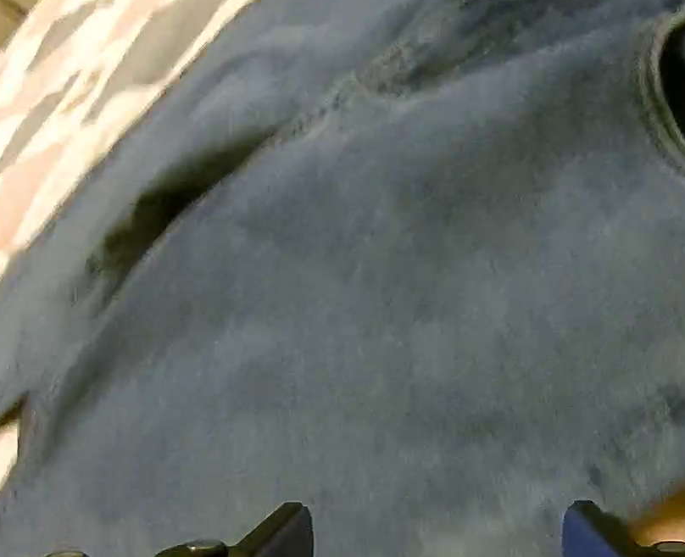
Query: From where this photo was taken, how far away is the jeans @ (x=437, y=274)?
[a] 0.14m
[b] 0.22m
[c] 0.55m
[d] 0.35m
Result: [b]
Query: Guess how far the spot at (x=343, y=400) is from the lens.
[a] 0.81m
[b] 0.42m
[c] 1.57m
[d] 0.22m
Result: [d]
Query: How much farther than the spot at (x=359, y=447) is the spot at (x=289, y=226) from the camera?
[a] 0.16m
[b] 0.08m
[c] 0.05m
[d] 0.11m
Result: [c]
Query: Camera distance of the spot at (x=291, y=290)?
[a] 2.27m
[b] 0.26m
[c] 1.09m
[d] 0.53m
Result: [b]
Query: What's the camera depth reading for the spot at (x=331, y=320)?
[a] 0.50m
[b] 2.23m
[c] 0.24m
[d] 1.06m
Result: [c]
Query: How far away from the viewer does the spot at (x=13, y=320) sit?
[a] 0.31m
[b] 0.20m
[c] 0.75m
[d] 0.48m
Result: [d]
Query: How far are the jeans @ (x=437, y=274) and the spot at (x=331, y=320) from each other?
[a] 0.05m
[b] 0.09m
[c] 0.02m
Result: [a]
